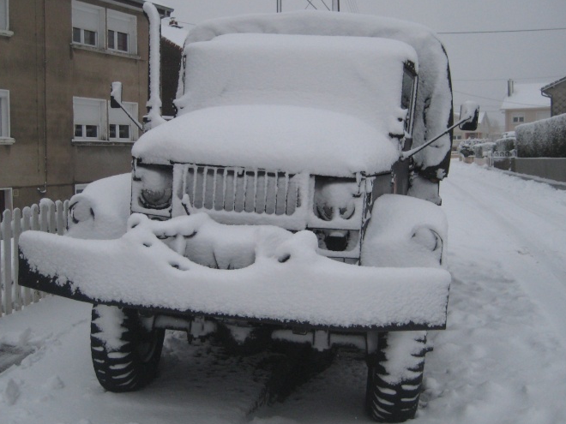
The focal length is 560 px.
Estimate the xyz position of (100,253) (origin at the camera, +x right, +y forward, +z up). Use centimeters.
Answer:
(-92, 281, -21)

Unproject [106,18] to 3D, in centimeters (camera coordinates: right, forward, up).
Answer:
(-563, 1768, 619)

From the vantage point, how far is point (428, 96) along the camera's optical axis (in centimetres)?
524

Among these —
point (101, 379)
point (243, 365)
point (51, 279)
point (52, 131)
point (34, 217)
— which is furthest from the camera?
point (52, 131)

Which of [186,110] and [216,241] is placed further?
[186,110]

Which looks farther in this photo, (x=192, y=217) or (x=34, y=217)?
(x=34, y=217)

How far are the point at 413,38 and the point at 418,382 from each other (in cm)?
323

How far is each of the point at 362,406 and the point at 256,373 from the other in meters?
0.83

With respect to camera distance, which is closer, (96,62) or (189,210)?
(189,210)

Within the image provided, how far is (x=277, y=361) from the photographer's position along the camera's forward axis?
13.8 ft

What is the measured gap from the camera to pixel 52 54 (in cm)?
1588

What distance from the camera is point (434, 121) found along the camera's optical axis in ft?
17.3

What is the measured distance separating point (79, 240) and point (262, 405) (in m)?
1.53

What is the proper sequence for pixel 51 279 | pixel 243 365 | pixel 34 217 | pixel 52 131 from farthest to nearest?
pixel 52 131
pixel 34 217
pixel 243 365
pixel 51 279

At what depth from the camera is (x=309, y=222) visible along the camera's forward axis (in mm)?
3194

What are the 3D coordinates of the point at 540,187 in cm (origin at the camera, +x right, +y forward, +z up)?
(841, 1837, 82)

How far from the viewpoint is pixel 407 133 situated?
4.76 metres

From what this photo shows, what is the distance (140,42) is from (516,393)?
18.2 m

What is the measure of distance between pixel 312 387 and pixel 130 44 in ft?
57.1

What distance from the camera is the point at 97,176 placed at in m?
17.5

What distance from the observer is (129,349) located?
3385 mm

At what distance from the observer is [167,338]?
4585 mm

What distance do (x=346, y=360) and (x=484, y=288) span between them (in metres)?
2.36
